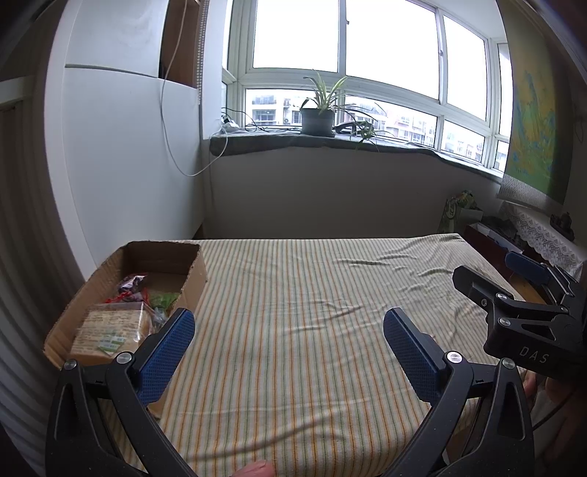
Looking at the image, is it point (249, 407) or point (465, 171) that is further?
point (465, 171)

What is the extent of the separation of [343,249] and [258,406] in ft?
1.088

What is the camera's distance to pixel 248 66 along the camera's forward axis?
1.121 metres

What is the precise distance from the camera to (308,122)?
2.565ft

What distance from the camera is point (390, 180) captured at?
0.815 meters

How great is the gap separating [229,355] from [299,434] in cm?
12.2

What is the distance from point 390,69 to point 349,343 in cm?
180.0

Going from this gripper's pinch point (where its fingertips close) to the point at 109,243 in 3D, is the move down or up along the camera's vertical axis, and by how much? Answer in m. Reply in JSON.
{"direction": "up", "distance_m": 0.036}

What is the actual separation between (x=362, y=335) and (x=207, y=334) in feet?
0.644

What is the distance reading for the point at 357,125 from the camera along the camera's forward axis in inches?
28.24

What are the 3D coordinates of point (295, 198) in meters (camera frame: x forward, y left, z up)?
(0.834, -0.021, 0.172)

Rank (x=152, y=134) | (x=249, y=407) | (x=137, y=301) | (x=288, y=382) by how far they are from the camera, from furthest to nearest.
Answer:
(x=152, y=134), (x=137, y=301), (x=288, y=382), (x=249, y=407)

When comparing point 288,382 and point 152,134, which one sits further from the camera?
point 152,134

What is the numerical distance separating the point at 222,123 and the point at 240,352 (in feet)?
3.506

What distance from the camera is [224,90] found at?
44.04 inches

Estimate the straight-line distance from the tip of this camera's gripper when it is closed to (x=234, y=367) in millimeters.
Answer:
149

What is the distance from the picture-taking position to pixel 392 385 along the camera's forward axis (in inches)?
7.73

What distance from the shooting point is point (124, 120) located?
286mm

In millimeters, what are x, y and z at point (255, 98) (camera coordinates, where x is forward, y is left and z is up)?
(1276, 231, 980)

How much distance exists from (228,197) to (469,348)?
84.9 cm

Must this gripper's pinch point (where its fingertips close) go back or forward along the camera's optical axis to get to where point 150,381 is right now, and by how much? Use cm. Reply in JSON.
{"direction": "back", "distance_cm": 7.0}

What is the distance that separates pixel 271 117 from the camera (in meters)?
1.348

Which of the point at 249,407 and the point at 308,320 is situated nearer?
the point at 249,407

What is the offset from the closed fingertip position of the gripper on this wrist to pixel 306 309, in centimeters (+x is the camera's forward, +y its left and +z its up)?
(17.6, -2.4, -5.6)

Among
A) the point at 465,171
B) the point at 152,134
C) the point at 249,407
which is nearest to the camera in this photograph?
the point at 249,407

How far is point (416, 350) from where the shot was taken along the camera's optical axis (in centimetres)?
7.1

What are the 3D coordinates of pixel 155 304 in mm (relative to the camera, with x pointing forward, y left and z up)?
(274, 192, -86)
